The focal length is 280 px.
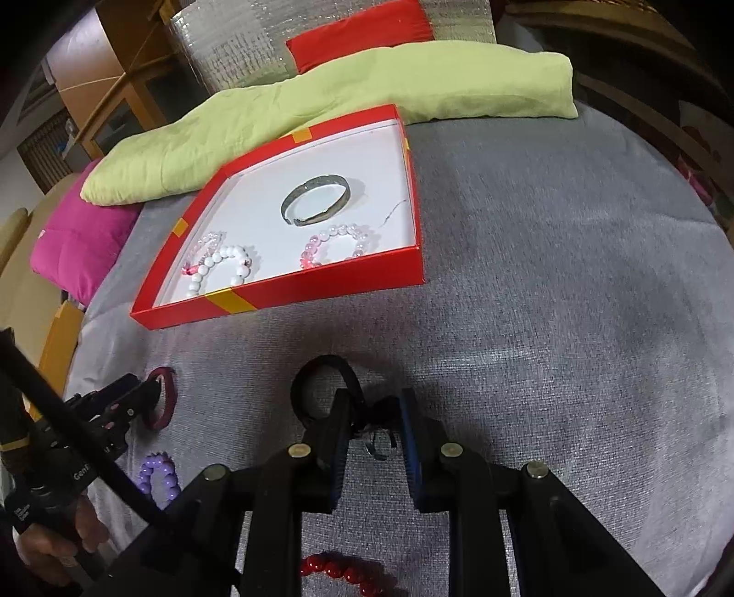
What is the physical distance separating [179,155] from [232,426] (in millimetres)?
420

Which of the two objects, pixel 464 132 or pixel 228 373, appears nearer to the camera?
pixel 228 373

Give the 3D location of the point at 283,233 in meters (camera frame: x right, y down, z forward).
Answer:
(-0.072, -0.074, 0.215)

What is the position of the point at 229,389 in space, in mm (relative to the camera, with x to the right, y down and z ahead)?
(-89, 41, 157)

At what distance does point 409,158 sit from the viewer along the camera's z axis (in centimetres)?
18.8

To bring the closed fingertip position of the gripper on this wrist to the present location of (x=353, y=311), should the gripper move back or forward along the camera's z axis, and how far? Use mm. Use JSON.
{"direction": "forward", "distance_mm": 33}

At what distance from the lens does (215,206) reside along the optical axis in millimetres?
299

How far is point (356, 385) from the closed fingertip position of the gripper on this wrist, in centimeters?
1.1

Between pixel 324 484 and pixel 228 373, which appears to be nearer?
pixel 324 484

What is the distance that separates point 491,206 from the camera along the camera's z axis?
182 mm

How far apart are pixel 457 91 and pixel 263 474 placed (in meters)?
0.389

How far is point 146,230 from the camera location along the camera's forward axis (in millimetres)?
375

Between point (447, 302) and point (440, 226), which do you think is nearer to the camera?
point (447, 302)

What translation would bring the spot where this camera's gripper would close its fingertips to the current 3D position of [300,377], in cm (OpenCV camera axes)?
(-4.0, -0.7, 1.8)

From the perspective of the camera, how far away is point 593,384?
0.105 metres

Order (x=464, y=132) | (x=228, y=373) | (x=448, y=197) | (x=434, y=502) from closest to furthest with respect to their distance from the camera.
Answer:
(x=434, y=502)
(x=228, y=373)
(x=448, y=197)
(x=464, y=132)

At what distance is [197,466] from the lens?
0.135m

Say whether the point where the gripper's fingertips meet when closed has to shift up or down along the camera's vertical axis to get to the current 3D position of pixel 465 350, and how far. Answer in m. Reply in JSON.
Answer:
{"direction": "up", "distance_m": 0.023}

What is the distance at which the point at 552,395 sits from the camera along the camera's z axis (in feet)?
0.359

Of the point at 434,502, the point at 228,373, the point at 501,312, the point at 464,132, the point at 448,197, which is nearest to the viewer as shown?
the point at 434,502

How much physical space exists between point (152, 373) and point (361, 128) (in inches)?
13.84

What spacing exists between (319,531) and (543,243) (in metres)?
0.209

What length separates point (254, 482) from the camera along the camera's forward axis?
2.57 inches

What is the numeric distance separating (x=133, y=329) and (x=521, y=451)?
0.366m

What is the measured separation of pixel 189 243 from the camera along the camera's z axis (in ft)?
0.882

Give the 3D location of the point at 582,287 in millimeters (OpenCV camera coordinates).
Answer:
(125, -21, 132)

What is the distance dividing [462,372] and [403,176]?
0.570 feet
